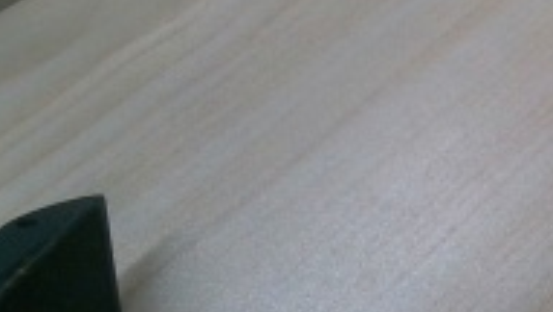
1. Can you measure the surface at (x=233, y=192) to the surface at (x=282, y=65), in cm? Reply in plain English.
3.3 cm or so.
2. Give the depth of the surface at (x=516, y=108) relative to the camera. I need it in cm. Reply in plain English.
I'd say 13.0 cm.
3. What distance separates the surface at (x=4, y=82) from the camera, in cm? Reply in plain English.
About 14.9 cm from the camera.
4. Is the camera more than 30 cm away from the surface at (x=253, y=85)? True or false?
false
